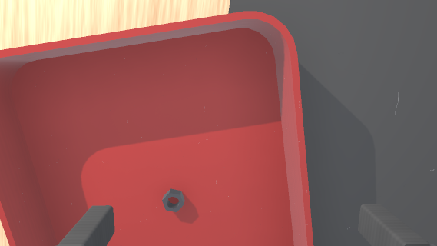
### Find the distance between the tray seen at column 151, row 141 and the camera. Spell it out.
eighteen centimetres

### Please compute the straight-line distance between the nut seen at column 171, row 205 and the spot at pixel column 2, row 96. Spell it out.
twelve centimetres

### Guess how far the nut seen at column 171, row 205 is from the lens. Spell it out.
nineteen centimetres

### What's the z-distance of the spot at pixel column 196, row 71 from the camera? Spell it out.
seventeen centimetres

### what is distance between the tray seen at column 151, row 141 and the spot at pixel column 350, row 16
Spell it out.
fifteen centimetres

